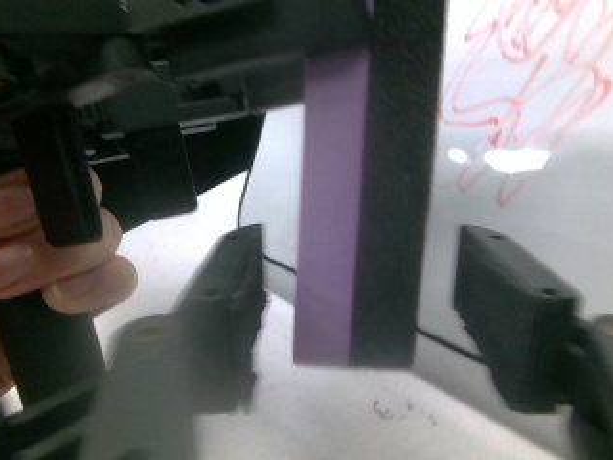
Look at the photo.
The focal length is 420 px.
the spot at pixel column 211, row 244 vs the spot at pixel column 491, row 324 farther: the spot at pixel column 211, row 244
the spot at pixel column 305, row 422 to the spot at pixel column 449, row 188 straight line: 13 cm
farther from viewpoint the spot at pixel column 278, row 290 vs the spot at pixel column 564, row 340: the spot at pixel column 278, row 290
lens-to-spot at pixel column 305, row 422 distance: 20 cm
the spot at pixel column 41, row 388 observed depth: 15 cm
